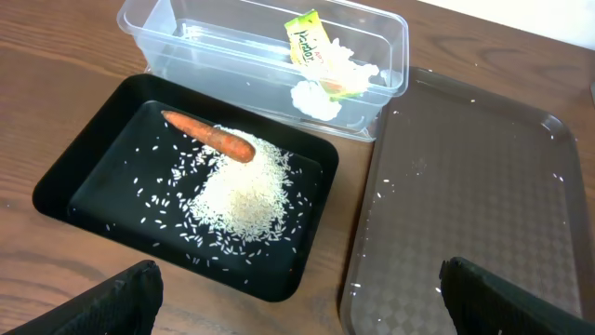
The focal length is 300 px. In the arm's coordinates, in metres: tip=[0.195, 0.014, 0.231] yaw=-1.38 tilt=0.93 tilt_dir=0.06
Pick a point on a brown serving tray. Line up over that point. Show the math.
Brown serving tray: at (465, 167)
Spot straight below the gripper: (259, 305)
Offset right in the image ≈ 0.272 m
Offset up in the image ≈ 0.177 m
Image right, in the arm's axes = (cos(yaw), sin(yaw)) = (cos(-1.38), sin(-1.38)) = (0.190, -0.982)
Image up, in the arm's axes = (-sin(yaw), cos(yaw)) = (0.982, 0.190)
Move = offset right · image right + offset up · image up = 0.272 · (0.190, -0.982) + 0.177 · (0.982, 0.190) = (0.225, -0.233) m
Target = tip + move = (0.195, 0.014) + (0.225, -0.233) = (0.420, -0.219) m
Distance to move = √(0.225² + (-0.233)²) = 0.324 m
Lined up already (within 0.02 m)? 0.324 ≥ 0.02, so no
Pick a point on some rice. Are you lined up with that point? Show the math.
Rice: at (243, 190)
Spot straight below the gripper: (259, 305)
Offset right in the image ≈ -0.027 m
Offset up in the image ≈ 0.123 m
Image right, in the arm's axes = (cos(yaw), sin(yaw)) = (cos(-1.38), sin(-1.38)) = (0.190, -0.982)
Image up, in the arm's axes = (-sin(yaw), cos(yaw)) = (0.982, 0.190)
Move = offset right · image right + offset up · image up = -0.027 · (0.190, -0.982) + 0.123 · (0.982, 0.190) = (0.116, 0.050) m
Target = tip + move = (0.195, 0.014) + (0.116, 0.050) = (0.311, 0.064) m
Distance to move = √(0.116² + 0.050²) = 0.126 m
Lined up (within 0.02 m)? 0.126 ≥ 0.02, so no
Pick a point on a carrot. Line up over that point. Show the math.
Carrot: at (209, 136)
Spot straight below the gripper: (259, 305)
Offset right in the image ≈ -0.071 m
Offset up in the image ≈ 0.181 m
Image right, in the arm's axes = (cos(yaw), sin(yaw)) = (cos(-1.38), sin(-1.38)) = (0.190, -0.982)
Image up, in the arm's axes = (-sin(yaw), cos(yaw)) = (0.982, 0.190)
Move = offset right · image right + offset up · image up = -0.071 · (0.190, -0.982) + 0.181 · (0.982, 0.190) = (0.164, 0.104) m
Target = tip + move = (0.195, 0.014) + (0.164, 0.104) = (0.359, 0.118) m
Distance to move = √(0.164² + 0.104²) = 0.194 m
Lined up already (within 0.02 m)? 0.194 ≥ 0.02, so no
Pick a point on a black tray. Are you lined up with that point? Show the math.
Black tray: at (56, 190)
Spot straight below the gripper: (259, 305)
Offset right in the image ≈ -0.216 m
Offset up in the image ≈ 0.105 m
Image right, in the arm's axes = (cos(yaw), sin(yaw)) = (cos(-1.38), sin(-1.38)) = (0.190, -0.982)
Image up, in the arm's axes = (-sin(yaw), cos(yaw)) = (0.982, 0.190)
Move = offset right · image right + offset up · image up = -0.216 · (0.190, -0.982) + 0.105 · (0.982, 0.190) = (0.062, 0.232) m
Target = tip + move = (0.195, 0.014) + (0.062, 0.232) = (0.257, 0.246) m
Distance to move = √(0.062² + 0.232²) = 0.240 m
Lined up (within 0.02 m)? 0.240 ≥ 0.02, so no
